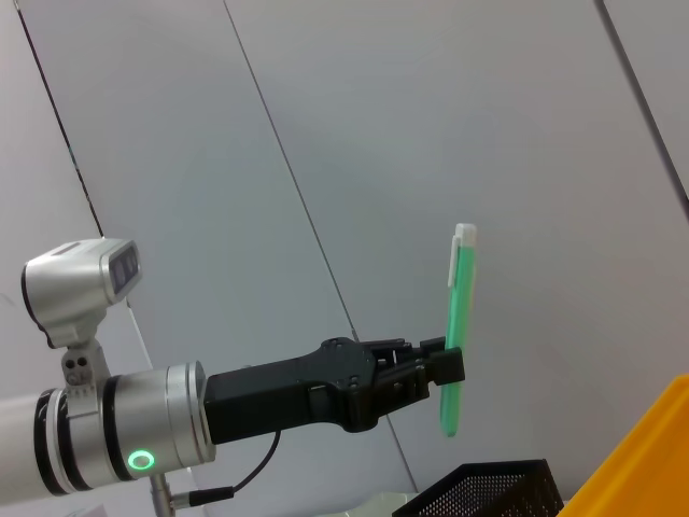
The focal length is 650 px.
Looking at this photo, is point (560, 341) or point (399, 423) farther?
point (399, 423)

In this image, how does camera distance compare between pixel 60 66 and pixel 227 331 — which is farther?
pixel 60 66

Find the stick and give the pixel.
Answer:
(461, 323)

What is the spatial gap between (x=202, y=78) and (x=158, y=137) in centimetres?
12.4

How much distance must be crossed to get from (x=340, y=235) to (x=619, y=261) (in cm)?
31.1

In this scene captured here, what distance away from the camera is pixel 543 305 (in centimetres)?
62.8

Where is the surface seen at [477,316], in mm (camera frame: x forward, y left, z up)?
(672, -130, -58)

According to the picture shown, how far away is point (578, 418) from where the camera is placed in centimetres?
62.5

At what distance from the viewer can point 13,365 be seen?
88.6 centimetres

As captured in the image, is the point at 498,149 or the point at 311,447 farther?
the point at 311,447

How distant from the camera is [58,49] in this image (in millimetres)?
1033

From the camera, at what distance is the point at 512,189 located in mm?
626

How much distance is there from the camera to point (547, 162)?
0.60m

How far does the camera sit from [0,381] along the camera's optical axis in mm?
870

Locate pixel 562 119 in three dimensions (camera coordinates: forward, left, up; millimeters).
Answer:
(588, -189, 127)

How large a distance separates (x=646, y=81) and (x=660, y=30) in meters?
0.04

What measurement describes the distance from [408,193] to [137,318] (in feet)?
1.76

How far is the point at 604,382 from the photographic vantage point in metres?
0.60
